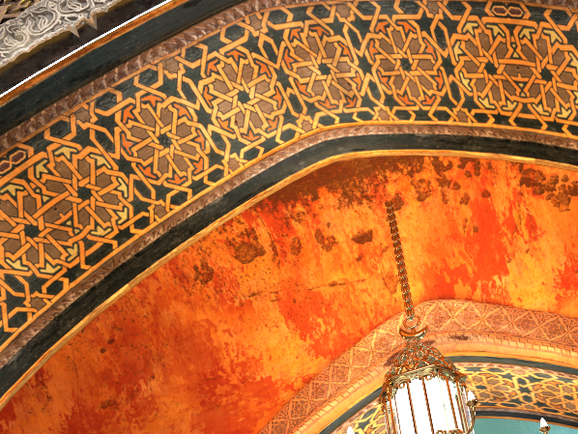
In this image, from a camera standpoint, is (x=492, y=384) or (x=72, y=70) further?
(x=492, y=384)

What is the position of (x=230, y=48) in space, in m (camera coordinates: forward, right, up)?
(3.74, -0.24, 0.71)

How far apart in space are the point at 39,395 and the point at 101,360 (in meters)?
0.51

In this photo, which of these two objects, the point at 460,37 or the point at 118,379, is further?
the point at 118,379

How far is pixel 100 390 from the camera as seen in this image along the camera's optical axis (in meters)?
6.37

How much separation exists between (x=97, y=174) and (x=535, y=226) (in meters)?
3.10

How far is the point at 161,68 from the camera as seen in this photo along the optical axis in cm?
369

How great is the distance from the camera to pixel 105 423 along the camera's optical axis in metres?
6.33

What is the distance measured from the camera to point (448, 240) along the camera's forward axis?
580 centimetres

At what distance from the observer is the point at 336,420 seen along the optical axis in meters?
5.81

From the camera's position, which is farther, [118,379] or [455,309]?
[118,379]

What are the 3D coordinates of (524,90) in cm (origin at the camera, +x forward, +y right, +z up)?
(349, 99, 56)

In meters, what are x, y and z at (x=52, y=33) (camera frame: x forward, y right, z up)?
(3.44, -0.84, 0.67)

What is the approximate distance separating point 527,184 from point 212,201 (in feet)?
8.00

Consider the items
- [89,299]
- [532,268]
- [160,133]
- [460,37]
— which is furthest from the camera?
[532,268]

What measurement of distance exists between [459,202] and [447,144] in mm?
1788

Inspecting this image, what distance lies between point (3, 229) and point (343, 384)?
2774 millimetres

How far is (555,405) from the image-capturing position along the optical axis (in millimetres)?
5925

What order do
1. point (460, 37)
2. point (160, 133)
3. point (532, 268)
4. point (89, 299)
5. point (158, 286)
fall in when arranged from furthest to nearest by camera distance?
point (158, 286) > point (532, 268) > point (89, 299) > point (160, 133) > point (460, 37)

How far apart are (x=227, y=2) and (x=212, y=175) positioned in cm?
86

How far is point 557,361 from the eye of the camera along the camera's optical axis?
535cm

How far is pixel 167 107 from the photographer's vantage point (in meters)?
3.81

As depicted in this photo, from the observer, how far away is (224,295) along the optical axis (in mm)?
6159
